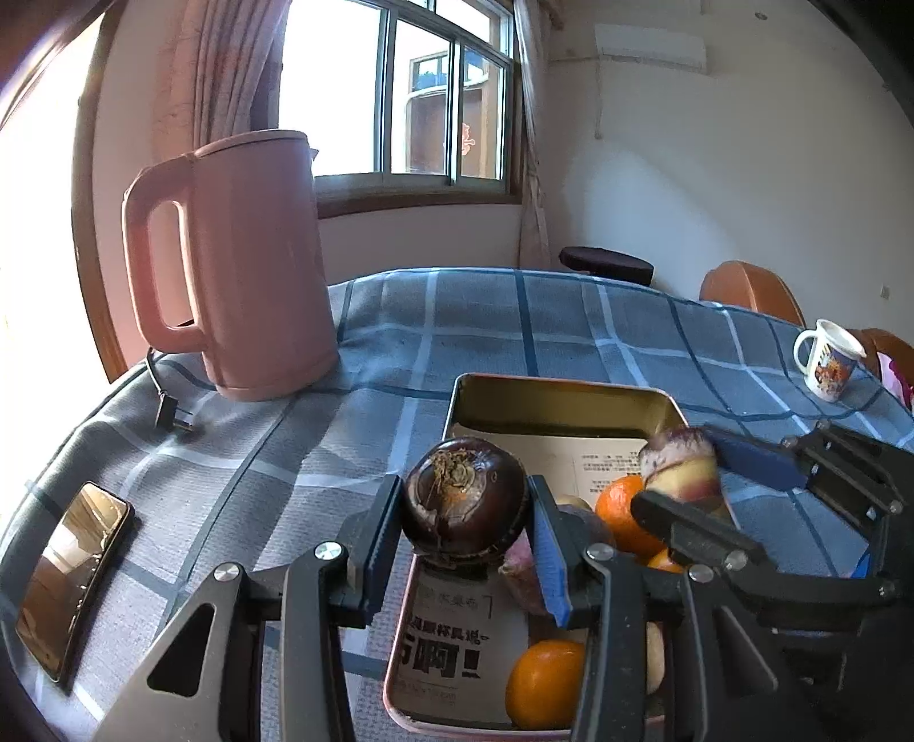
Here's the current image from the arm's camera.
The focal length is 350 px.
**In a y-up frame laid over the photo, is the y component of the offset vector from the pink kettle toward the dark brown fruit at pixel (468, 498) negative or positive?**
negative

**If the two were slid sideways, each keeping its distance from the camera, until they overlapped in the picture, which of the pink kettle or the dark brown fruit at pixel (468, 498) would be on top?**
the dark brown fruit

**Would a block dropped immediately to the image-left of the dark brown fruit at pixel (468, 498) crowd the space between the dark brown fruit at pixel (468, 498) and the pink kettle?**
yes

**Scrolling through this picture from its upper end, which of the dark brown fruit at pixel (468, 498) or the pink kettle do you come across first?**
the pink kettle

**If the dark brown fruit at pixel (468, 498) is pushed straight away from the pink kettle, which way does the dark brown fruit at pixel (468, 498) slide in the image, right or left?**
right

